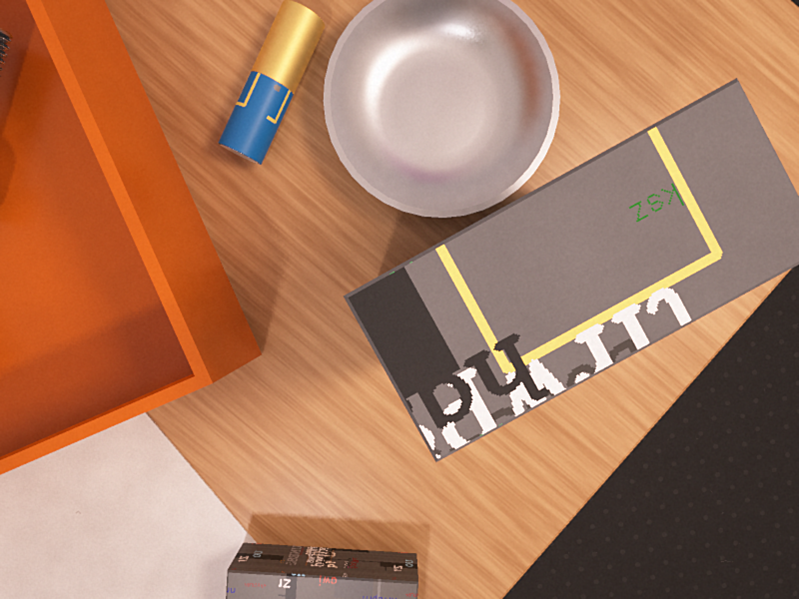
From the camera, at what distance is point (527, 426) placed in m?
0.286

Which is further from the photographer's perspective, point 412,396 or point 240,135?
point 240,135

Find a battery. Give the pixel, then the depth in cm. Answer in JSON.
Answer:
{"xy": [272, 82], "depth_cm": 25.9}

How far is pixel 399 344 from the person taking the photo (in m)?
0.122

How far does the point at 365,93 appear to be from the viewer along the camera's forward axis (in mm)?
273

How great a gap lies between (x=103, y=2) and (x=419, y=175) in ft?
0.547

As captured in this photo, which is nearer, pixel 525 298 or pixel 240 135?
pixel 525 298

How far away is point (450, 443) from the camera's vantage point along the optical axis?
0.122m

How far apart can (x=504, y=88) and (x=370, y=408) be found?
16.4 centimetres

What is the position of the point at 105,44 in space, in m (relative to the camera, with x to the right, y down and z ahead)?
(-0.125, -0.108, 0.250)

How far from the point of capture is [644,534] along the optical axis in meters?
1.099

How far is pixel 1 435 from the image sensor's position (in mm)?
282

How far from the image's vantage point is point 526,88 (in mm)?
269

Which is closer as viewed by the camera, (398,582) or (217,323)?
(217,323)

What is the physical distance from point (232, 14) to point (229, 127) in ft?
0.198

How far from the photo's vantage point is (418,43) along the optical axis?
0.274m

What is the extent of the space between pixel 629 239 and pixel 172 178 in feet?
0.687

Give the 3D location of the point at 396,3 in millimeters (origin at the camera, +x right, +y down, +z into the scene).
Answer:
(-2, -131, 260)
